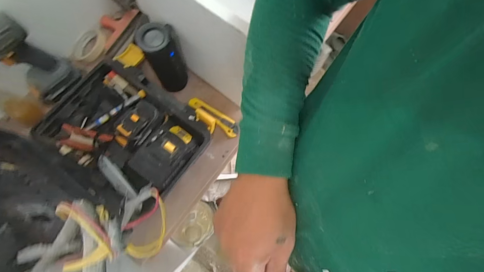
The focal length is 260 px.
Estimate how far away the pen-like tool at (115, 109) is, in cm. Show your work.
Opposite edges: (86, 130), (144, 92)
Actual span across the line of sight ≈ 15.9 cm
Apparent span = √((144 - 86)² + (130 - 92)²) = 69 px
Distance = focal length · actual span / apparent span = 260 · 15.9 / 69 = 59.9 cm
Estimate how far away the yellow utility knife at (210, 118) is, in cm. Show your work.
Opposite edges: (188, 103), (237, 134)
Actual span across the line of sight ≈ 14.6 cm
Apparent span = √((237 - 188)² + (134 - 103)²) = 58 px
Distance = focal length · actual span / apparent span = 260 · 14.6 / 58 = 65.4 cm
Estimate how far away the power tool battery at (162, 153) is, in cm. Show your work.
Opposite edges: (184, 129), (144, 179)
Actual span across the line of sight ≈ 13.9 cm
Apparent span = √((184 - 144)² + (179 - 129)²) = 64 px
Distance = focal length · actual span / apparent span = 260 · 13.9 / 64 = 56.5 cm
